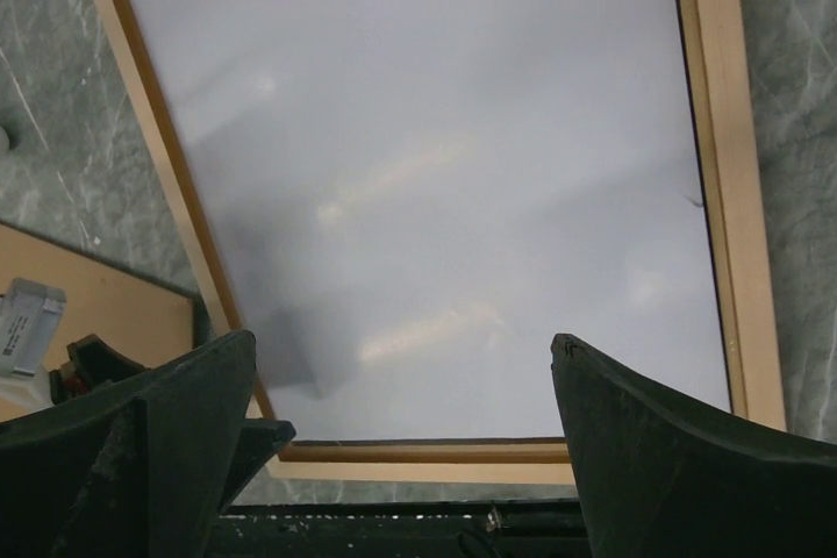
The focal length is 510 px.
Q1. Which direction, left or right, aligns the end effector with the plain white rectangular sheet @ (441, 145)?
A1. Right

Q2. Please tell me the depth of the plain white rectangular sheet @ (441, 145) as seen from the camera. Roughly is fine.
A2. 0.28 meters

